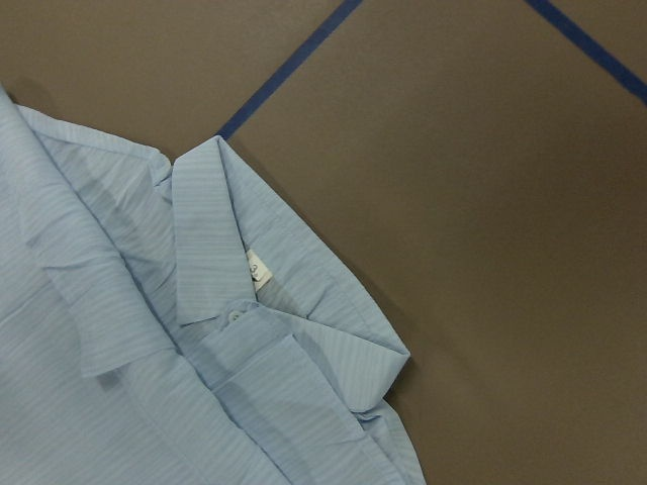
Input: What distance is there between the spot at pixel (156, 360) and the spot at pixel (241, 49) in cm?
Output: Approx. 23.3 centimeters
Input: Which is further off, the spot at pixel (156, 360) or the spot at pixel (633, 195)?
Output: The spot at pixel (156, 360)
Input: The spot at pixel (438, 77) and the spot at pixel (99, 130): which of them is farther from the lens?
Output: The spot at pixel (99, 130)
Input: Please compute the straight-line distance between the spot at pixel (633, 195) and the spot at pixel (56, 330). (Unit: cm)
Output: Approx. 41.0 centimeters
